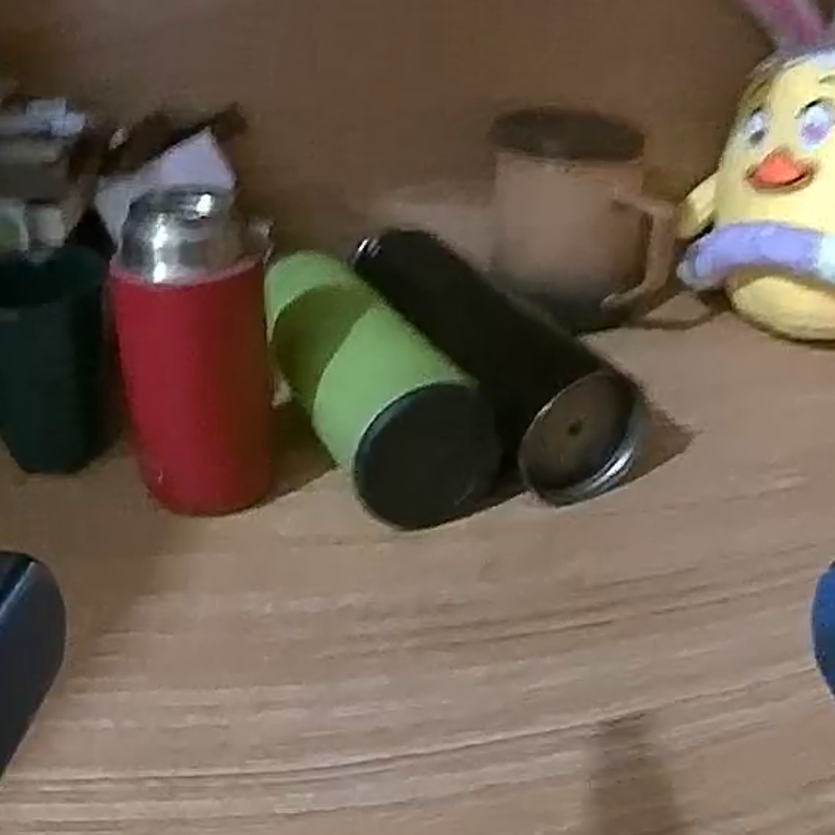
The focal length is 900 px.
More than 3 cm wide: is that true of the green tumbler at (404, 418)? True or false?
True

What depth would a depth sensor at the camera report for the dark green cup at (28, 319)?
~33.7 cm

